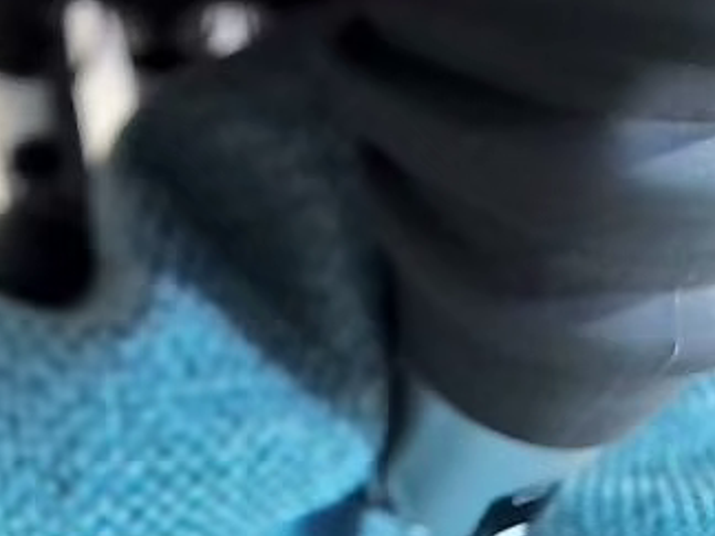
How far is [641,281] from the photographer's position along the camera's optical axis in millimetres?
66

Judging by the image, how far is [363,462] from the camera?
7.1 cm

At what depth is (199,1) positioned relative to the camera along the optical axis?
0.09 meters

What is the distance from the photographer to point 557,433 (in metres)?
0.07

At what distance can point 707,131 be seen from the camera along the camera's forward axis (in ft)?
0.20

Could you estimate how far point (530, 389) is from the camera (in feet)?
0.23

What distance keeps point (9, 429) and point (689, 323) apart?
0.206 feet

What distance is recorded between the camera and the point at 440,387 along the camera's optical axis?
0.239ft

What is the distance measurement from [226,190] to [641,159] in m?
0.04

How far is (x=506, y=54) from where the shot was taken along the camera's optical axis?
61mm

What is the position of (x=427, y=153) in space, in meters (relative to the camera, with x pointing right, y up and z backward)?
(0.006, 0.010, -0.065)

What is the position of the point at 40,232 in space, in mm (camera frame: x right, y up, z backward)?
(-33, 4, -69)

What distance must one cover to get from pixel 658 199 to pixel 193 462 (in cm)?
4.7

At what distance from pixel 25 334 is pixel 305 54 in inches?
1.65

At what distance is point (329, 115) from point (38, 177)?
0.158 ft

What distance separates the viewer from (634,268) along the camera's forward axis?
0.07 metres

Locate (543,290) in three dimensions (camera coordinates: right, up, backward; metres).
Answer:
(0.017, -0.002, -0.066)

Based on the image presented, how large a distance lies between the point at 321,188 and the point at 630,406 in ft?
0.12
